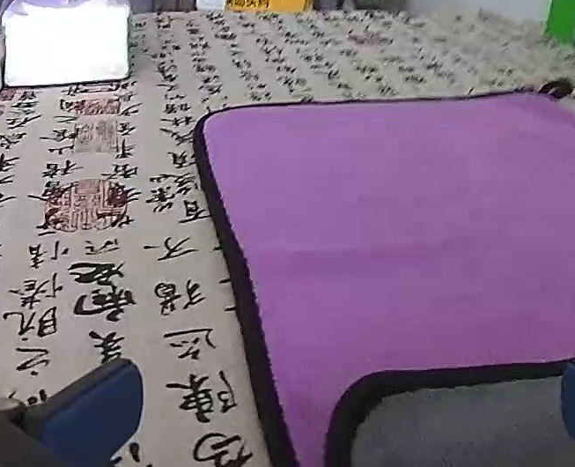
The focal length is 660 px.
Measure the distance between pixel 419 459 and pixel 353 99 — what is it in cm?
36.0

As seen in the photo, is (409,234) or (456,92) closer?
(409,234)

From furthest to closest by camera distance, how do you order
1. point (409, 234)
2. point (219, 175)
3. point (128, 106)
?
point (128, 106) → point (219, 175) → point (409, 234)

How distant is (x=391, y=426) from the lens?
18.4cm

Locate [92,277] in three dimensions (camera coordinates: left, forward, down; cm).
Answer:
(8.5, 27.9, 1.9)

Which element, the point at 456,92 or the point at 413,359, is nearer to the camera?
the point at 413,359

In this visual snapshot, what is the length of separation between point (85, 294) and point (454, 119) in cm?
29.5

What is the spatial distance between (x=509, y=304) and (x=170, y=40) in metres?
0.461

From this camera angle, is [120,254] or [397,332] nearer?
[397,332]

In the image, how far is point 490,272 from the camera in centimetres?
28.9

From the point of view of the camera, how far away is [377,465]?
6.79 inches

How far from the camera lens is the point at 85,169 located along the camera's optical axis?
36.9 cm

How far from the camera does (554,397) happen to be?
0.199m

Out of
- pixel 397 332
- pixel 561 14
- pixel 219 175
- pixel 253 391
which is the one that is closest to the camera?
pixel 253 391

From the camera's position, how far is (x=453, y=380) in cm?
20.6

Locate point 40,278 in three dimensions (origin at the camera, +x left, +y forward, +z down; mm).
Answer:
(109, 277, 21)

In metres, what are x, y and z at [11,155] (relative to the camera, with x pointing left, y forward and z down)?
(0.171, 0.382, -0.046)

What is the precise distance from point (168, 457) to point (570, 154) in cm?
33.2

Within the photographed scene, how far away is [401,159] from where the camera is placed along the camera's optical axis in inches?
15.31

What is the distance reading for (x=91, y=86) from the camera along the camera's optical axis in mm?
493

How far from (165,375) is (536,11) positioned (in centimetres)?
149.3

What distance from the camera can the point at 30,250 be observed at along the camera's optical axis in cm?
29.5

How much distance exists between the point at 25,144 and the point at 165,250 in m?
0.159
